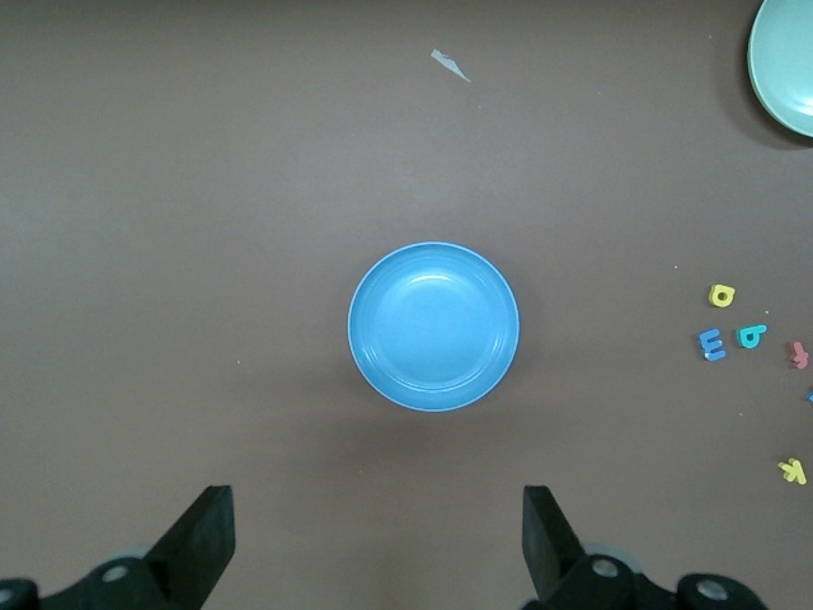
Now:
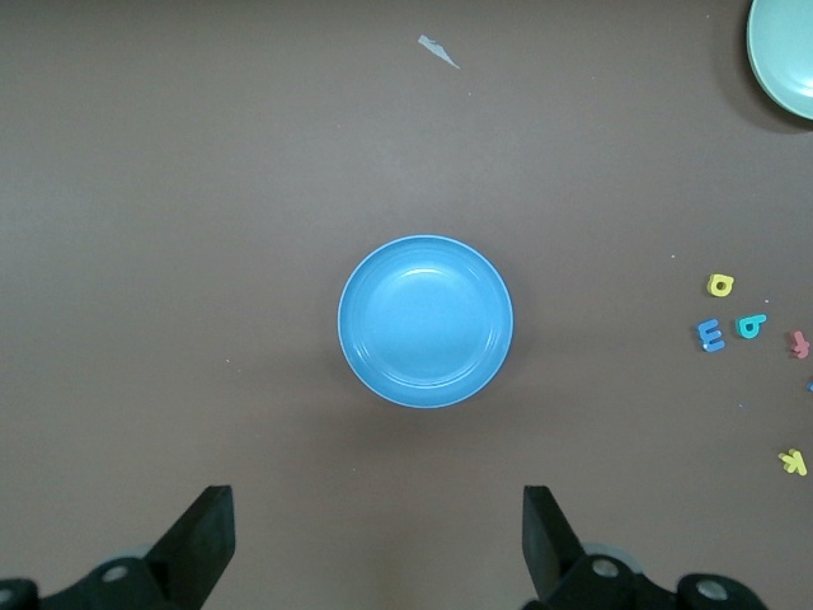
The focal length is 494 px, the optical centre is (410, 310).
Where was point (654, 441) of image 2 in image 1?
[656, 448]
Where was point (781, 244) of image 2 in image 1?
[781, 257]
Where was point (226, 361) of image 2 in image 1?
[237, 362]
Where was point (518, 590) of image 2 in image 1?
[519, 592]
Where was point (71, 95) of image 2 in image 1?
[93, 101]
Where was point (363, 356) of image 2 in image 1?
[372, 359]
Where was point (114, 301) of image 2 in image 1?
[129, 302]
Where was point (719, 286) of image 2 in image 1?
[721, 296]
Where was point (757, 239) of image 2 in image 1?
[758, 251]
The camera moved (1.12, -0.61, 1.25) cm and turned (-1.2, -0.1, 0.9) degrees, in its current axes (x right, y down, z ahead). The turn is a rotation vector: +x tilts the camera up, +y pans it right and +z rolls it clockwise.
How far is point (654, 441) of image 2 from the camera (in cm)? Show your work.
In image 1: (656, 448)
Lens distortion: small
Without the rotation = (656, 448) rotated by (1.2, 0.1, -0.9) degrees = (658, 433)
Disparity in y = 433 − 441 = -8 px, too small to triangulate
Depth by eye ≈ 59.3 cm
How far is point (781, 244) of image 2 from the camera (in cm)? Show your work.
In image 1: (781, 257)
Lens distortion: small
Without the rotation = (781, 257) rotated by (1.2, 0.1, -0.9) degrees = (782, 241)
Disparity in y = 241 − 244 = -3 px, too small to triangulate
Depth by eye ≈ 56.2 cm
